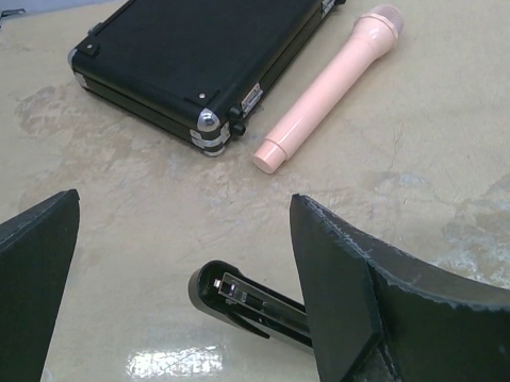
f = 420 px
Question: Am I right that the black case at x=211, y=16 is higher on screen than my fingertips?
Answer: yes

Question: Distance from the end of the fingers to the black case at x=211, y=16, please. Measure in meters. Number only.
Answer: 0.345

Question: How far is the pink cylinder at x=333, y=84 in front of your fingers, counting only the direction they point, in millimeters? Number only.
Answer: 229

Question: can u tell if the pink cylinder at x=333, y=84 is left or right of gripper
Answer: right

